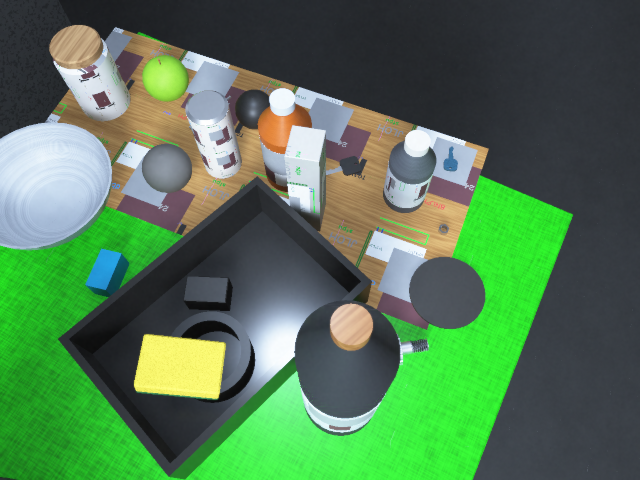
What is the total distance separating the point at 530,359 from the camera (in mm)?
1415

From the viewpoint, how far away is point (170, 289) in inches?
29.01

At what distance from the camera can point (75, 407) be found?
679mm

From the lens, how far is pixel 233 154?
2.521 feet

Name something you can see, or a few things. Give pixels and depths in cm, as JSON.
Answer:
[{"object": "key", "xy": [347, 167], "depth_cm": 81.2}, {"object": "ball", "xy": [251, 107], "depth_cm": 79.6}]

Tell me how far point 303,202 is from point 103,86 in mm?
334

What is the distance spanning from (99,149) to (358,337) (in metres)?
0.531

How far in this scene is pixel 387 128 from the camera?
33.19 inches

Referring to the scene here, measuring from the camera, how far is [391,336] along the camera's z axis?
46.1 centimetres

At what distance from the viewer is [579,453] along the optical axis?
1.324 metres

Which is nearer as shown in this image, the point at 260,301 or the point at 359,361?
the point at 359,361

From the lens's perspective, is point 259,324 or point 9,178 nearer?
point 259,324

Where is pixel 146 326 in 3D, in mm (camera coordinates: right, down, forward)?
(-218, 109, 717)

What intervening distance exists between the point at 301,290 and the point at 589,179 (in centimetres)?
121.9

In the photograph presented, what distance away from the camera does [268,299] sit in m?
0.730

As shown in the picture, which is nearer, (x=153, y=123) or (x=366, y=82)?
(x=153, y=123)

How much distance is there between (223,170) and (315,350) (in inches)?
16.20

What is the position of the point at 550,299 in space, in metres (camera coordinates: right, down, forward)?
(0.599, 0.155, 1.480)
